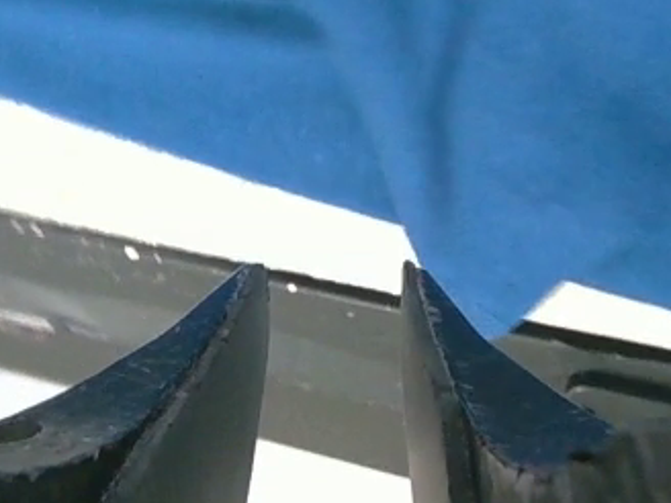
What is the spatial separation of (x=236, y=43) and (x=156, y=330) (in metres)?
0.18

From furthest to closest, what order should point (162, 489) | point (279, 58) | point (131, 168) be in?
point (131, 168)
point (279, 58)
point (162, 489)

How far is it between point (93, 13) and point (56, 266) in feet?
0.52

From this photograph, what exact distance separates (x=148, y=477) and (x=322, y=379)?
310 mm

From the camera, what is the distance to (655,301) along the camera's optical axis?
26.9 centimetres

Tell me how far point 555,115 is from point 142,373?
0.588ft

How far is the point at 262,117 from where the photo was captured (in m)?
0.28

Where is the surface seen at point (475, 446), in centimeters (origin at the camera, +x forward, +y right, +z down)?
(7.1, 1.2, 1.7)

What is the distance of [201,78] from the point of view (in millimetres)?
280

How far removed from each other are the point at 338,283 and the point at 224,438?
22.8 cm

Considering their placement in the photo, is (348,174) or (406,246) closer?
(348,174)

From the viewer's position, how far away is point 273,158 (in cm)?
29.1

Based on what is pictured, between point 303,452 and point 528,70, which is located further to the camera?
point 303,452

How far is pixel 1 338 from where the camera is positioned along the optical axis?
458 mm

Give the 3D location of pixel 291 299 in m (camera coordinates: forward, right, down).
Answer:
(0.354, -0.019, 0.020)

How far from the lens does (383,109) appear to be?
0.25m

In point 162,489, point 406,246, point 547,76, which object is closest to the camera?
point 162,489

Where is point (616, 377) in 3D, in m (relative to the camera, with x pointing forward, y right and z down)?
(0.317, 0.111, 0.049)

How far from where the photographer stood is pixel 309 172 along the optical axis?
289mm

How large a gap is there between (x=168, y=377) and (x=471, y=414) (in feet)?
0.12

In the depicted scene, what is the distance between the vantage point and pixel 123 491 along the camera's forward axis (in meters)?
0.07

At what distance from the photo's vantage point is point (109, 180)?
34.6 cm

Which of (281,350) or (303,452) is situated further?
(303,452)
